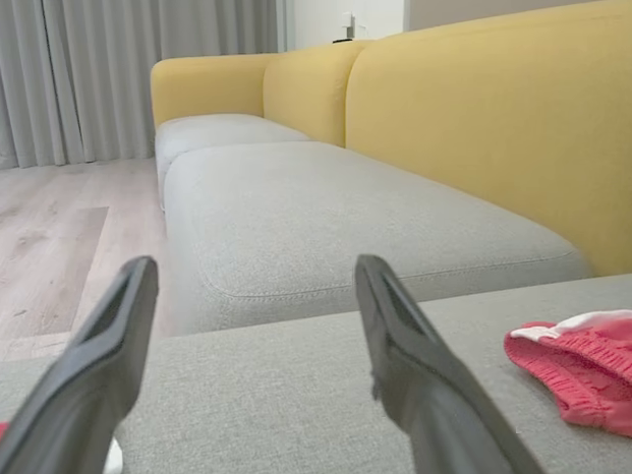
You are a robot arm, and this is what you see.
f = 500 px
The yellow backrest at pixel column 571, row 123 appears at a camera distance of 3 ft.
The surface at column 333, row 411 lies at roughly 1 ft from the camera.
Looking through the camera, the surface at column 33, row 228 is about 6 ft away.
